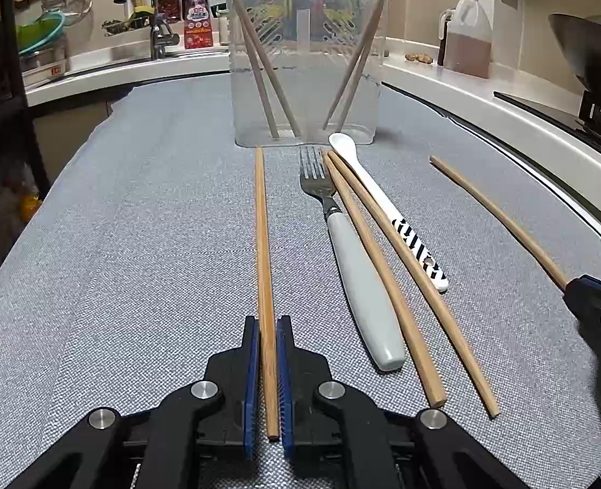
Tell me how far into the scene the spot at pixel column 512, row 242 sits, measured from the camera. Report lengths in cm. Use a full sentence. Answer: In camera coordinates, the spot at pixel column 512, row 242 has a depth of 19.6 centimeters.
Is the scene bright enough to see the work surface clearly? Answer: Yes, the scene is evenly and brightly lit, and the surface is easy to see.
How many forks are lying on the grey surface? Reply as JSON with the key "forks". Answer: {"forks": 1}
depth from camera for the fork at column 349, row 259
Report lengths in cm. Use a full sentence. Answer: In camera coordinates, the fork at column 349, row 259 has a depth of 15.9 centimeters.
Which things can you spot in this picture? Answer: There are wooden chopsticks, a fork, a white spoon, a clear container, a grey covered surface, black gripper jaws and a kitchen counter with bottles behind.
Need depth of the slim white spoon at column 385, row 211 from the camera. Report lengths in cm. Use a full sentence. Answer: Along the camera's viewing axis, the slim white spoon at column 385, row 211 is 20.8 centimeters out.
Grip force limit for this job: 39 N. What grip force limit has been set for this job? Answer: 39 N
